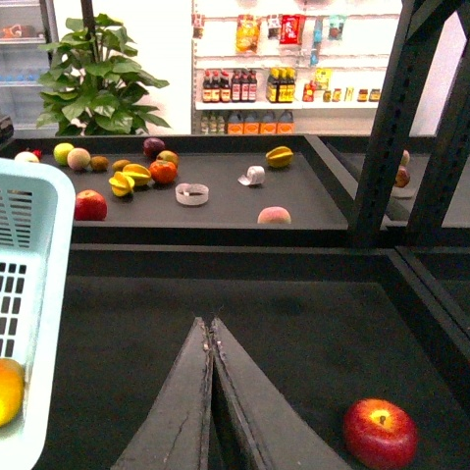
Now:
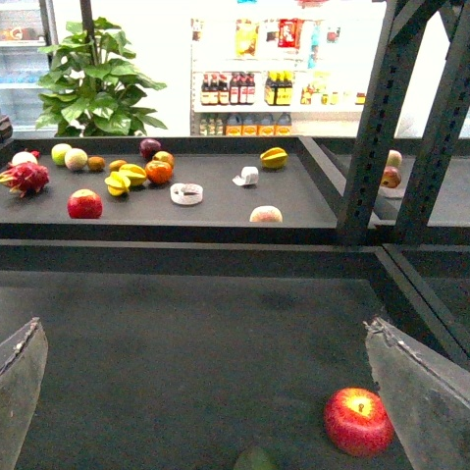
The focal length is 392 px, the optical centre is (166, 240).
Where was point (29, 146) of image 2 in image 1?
[31, 146]
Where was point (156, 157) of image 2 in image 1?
[160, 156]
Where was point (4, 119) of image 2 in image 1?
[5, 118]
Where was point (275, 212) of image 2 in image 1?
[283, 213]
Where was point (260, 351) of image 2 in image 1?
[273, 359]
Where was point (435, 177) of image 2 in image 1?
[450, 177]
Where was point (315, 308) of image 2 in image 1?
[328, 313]
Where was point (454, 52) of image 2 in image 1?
out of view
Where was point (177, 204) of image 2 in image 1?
[182, 205]
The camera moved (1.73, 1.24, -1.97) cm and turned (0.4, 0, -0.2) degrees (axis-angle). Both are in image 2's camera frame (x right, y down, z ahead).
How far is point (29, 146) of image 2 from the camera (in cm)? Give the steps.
Same point in image 1: (31, 146)
Lens distortion: small
Corrected for the turn = (31, 146) rotated by (-0.4, 0, 0.2) degrees = (32, 148)
Shift in x = 32 − 29 = 3 px, too small to triangulate
Estimated depth ≈ 163.3 cm
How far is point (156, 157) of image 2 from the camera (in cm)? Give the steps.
Same point in image 1: (160, 156)
Lens distortion: small
Corrected for the turn = (160, 156) rotated by (-0.4, 0, 0.2) degrees = (160, 159)
Shift in x = 160 − 156 = 4 px, too small to triangulate
Estimated depth ≈ 138.6 cm
